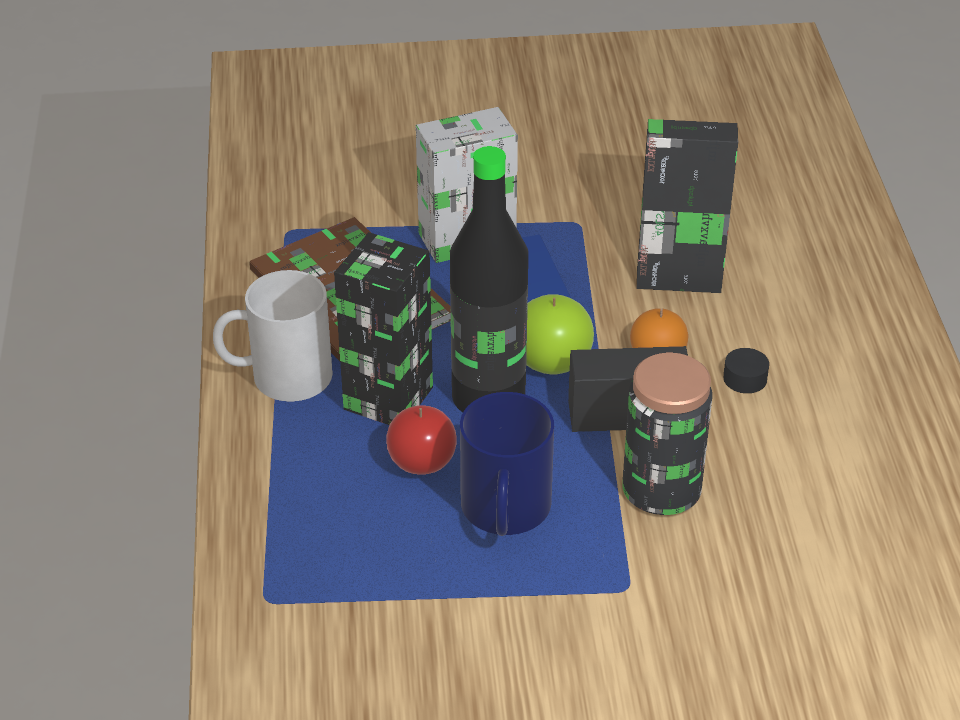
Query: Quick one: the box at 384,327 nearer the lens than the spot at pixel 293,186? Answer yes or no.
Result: Yes
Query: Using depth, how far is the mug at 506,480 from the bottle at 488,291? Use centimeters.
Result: 19
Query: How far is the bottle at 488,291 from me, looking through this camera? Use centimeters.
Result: 174
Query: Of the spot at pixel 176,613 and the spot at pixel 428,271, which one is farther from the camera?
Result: spot at pixel 176,613
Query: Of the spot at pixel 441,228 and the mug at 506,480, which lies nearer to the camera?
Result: mug at 506,480
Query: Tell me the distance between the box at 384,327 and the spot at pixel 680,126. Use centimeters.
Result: 39
